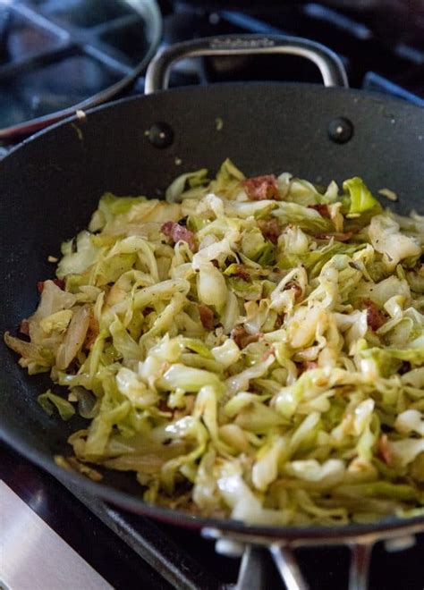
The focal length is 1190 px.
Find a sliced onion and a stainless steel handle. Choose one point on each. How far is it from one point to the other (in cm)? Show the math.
Sliced onion: at (73, 337), depth ≈ 63.9 cm
Stainless steel handle: at (245, 47), depth ≈ 72.9 cm
Gap across the image ≈ 19.9 cm
Depth gap = 72.9 - 63.9 = 9.0 cm
Total distance = √(gap across the image² + depth gap²) = √(19.9² + 9.0²) = 21.8 cm
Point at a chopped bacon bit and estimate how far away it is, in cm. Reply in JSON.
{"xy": [261, 188], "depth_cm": 71.3}
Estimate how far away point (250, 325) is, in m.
0.63
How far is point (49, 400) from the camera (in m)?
0.62
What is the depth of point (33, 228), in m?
0.69
